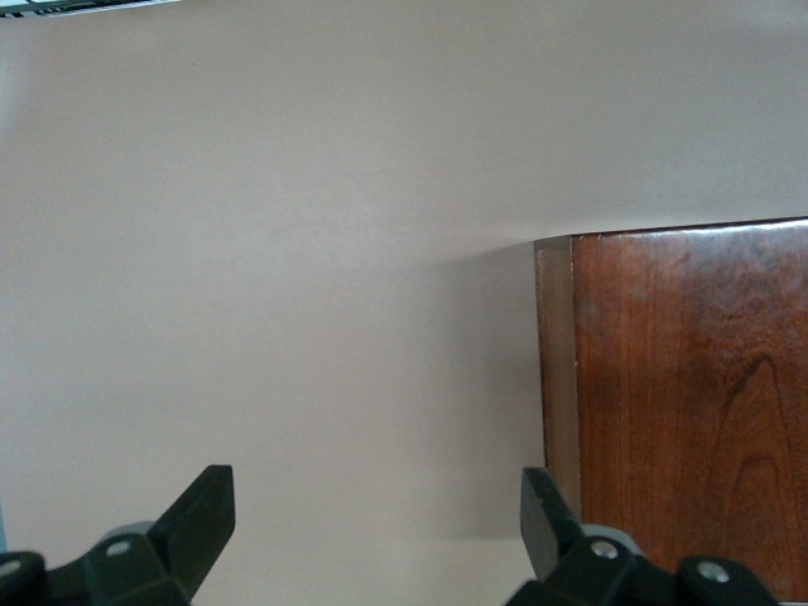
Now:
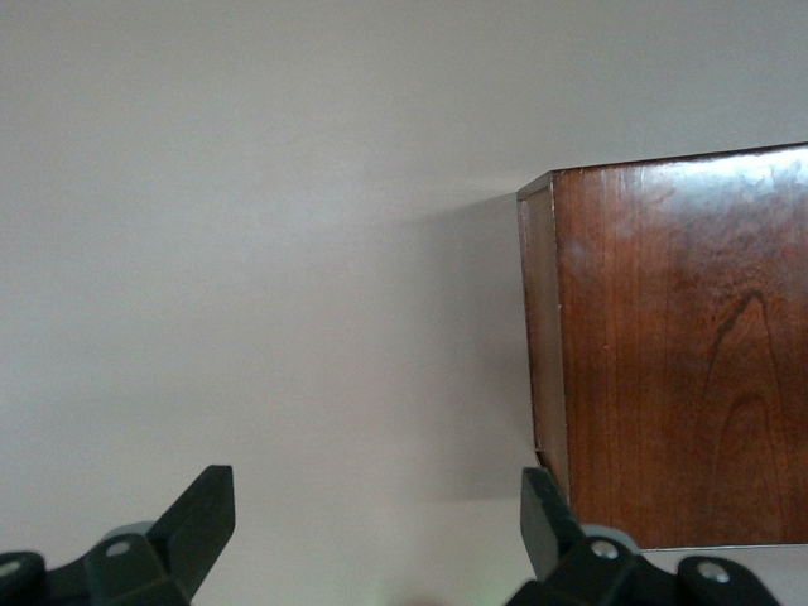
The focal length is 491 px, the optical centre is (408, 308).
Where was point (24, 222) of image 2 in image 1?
[59, 254]
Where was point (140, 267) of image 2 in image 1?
[168, 300]
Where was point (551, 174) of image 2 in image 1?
[570, 238]
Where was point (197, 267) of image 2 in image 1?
[222, 302]
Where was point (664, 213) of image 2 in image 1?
[678, 279]
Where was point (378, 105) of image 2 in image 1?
[402, 154]
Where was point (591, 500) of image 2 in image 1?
hidden
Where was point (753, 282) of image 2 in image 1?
[763, 346]
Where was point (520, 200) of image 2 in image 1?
[537, 249]
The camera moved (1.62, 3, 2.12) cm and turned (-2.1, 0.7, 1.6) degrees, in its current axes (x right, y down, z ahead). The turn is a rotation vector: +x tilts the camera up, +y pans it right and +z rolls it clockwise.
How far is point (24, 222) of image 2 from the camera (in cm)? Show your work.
Same point in image 1: (59, 254)
Lens distortion: small
With the camera's turn undone = (59, 254) rotated by (2.1, -0.7, -1.6) degrees = (47, 245)
Disparity in x = 47 - 24 = 23 px
Pixels from centre = 47 - 408 = -361 px
Depth = (focal length * move right - pixels from centre * move ahead) / disparity = (491 * 1.62 - (-361) * 2.12) / 23 = (795.42 - (-765.32)) / 23 = 1560.74 / 23 = 67.9 cm
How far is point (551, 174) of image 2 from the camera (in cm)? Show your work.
Same point in image 1: (570, 238)
Lens distortion: small
With the camera's turn undone = (570, 238) rotated by (2.1, -0.7, -1.6) degrees = (562, 215)
Disparity in y = 215 - 174 = 41 px
Pixels from centre = 215 - 308 = -93 px
Depth = (focal length * move down - pixels from centre * move ahead) / disparity = (491 * 3 - (-93) * 2.12) / 41 = (1473 - (-197.16)) / 41 = 1670.16 / 41 = 40.7 cm
